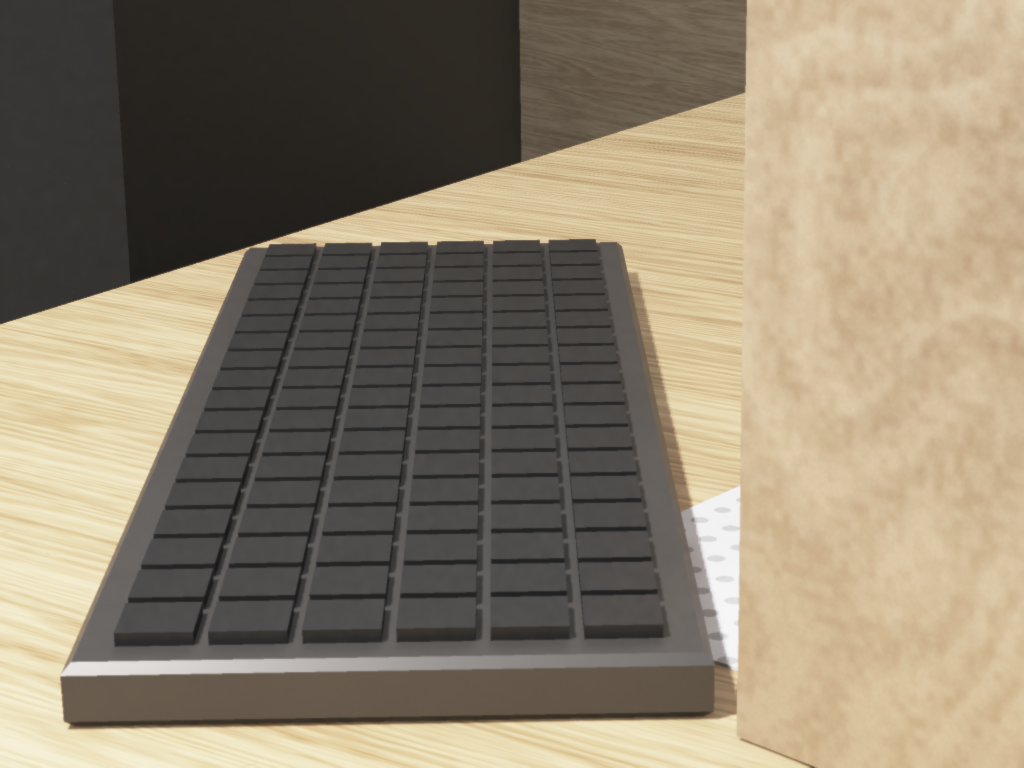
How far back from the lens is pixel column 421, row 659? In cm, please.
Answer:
~46.6cm
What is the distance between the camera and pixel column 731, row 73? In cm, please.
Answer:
~416.9cm
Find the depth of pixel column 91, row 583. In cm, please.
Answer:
~54.5cm
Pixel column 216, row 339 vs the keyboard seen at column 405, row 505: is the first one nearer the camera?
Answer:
nope
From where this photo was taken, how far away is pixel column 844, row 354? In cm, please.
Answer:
~42.0cm
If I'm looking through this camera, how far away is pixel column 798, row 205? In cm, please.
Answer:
~42.0cm
